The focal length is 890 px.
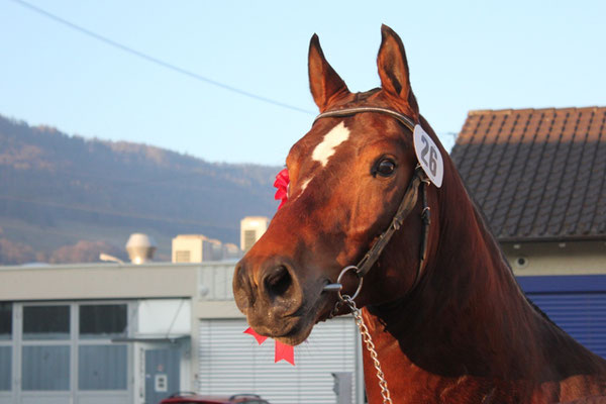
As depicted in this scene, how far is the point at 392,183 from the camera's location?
268 centimetres

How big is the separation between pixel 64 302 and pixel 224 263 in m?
5.26

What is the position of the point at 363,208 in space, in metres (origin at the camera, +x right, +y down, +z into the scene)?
(0.18, 0.02, 2.62)

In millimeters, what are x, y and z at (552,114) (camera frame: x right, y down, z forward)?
(5426, -1896, 19219)

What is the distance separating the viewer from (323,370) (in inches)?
1029

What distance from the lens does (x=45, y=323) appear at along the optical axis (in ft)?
91.7

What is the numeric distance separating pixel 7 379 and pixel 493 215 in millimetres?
18615

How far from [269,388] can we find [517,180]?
1251cm

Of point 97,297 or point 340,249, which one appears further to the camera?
point 97,297

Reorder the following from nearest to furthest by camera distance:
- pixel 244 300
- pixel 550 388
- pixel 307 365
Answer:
1. pixel 244 300
2. pixel 550 388
3. pixel 307 365

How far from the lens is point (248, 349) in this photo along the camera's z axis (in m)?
26.4

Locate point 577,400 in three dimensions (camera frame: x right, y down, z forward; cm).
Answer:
(86, 63, 279)

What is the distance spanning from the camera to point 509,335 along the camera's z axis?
112 inches

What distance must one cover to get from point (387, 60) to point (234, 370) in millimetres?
24548

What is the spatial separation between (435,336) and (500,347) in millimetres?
213

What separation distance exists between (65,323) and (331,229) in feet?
87.3

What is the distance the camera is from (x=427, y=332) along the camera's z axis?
2775 mm

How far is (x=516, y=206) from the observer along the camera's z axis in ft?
51.4

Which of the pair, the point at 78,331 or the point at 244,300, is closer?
the point at 244,300

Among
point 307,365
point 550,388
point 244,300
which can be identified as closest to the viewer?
point 244,300

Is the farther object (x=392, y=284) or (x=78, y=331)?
(x=78, y=331)

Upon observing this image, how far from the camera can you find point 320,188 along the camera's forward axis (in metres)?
2.61

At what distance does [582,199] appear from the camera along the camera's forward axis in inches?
609
